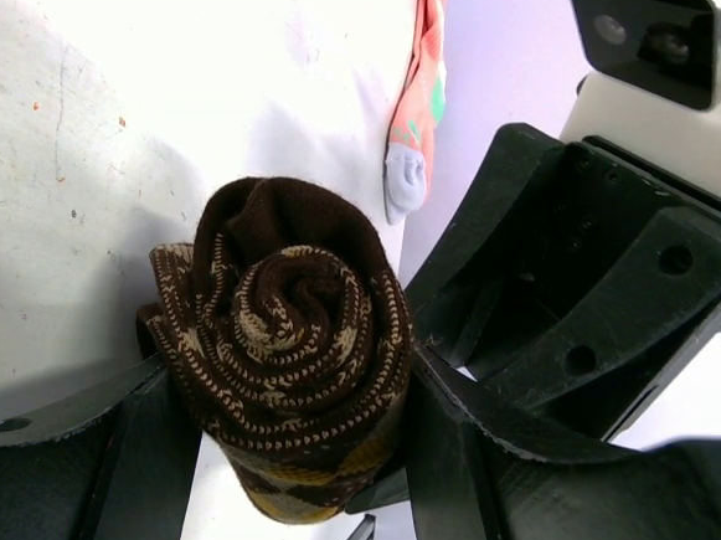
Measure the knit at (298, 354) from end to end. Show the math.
Actual span ≈ 8.1 cm
Edge pixels: (217, 193), (365, 485)
Apparent span = √((365 − 217)² + (485 − 193)²) = 327 px
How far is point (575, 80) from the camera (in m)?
0.555
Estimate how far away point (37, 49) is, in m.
0.112
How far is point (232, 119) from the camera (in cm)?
19.3
